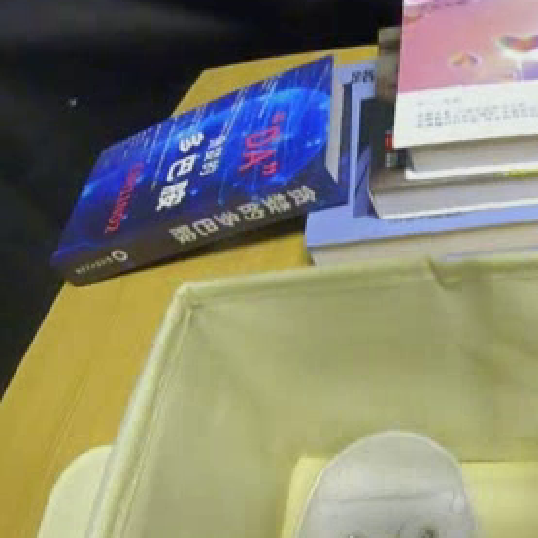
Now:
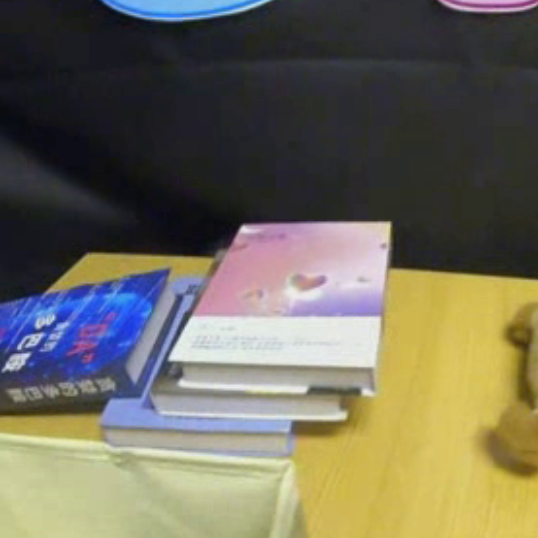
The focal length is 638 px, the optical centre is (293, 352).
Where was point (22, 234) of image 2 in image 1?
[124, 72]
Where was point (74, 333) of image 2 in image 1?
[238, 144]
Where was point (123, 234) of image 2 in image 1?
[246, 46]
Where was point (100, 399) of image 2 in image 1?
[296, 215]
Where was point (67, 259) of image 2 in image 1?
[186, 80]
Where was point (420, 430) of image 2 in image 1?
out of view
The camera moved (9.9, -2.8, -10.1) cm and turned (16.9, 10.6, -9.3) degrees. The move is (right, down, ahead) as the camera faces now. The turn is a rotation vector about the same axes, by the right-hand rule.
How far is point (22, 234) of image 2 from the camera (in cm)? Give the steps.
Same point in image 1: (124, 72)
Lens distortion: too large to triangulate
Depth by eye: about 92.2 cm
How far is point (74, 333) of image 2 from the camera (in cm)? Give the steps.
Same point in image 1: (238, 144)
Lens distortion: too large to triangulate
Depth by eye: about 58.6 cm
